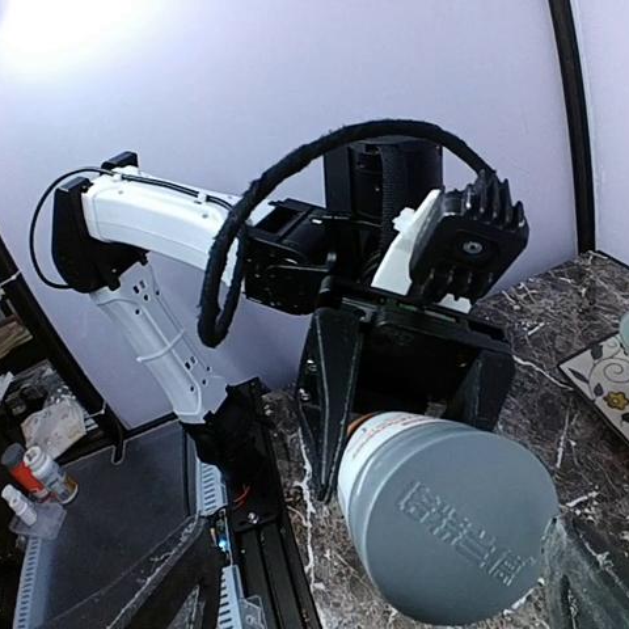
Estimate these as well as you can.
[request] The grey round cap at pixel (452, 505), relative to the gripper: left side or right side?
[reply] right
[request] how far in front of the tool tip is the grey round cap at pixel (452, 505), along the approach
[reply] 6 mm
